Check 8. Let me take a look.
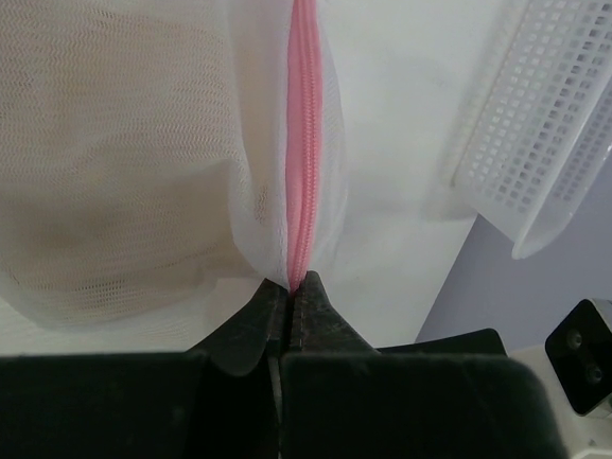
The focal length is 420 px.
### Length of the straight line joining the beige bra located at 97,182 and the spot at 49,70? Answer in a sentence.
In the real scene, the beige bra located at 97,182 and the spot at 49,70 are separated by 50 mm, point to point.

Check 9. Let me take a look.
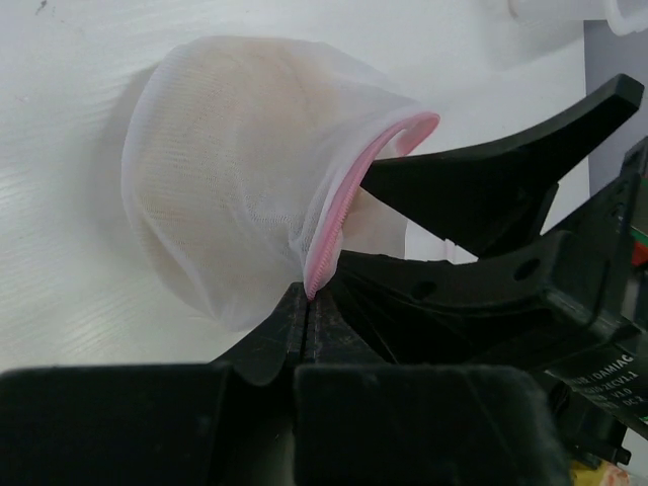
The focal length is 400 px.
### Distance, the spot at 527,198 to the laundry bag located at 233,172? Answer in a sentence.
The estimated distance from the laundry bag located at 233,172 to the spot at 527,198 is 133 mm.

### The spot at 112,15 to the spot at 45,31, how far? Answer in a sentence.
The direct distance between the spot at 112,15 and the spot at 45,31 works out to 35 mm.

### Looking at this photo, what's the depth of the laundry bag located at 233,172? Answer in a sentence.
The distance from the camera to the laundry bag located at 233,172 comes out to 187 mm.

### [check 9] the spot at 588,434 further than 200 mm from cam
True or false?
True.

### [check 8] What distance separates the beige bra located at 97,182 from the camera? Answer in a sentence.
The picture puts the beige bra located at 97,182 at a depth of 193 mm.

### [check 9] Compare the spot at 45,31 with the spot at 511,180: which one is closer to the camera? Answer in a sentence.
Of the spot at 511,180 and the spot at 45,31, the one nearer the lens is the spot at 511,180.

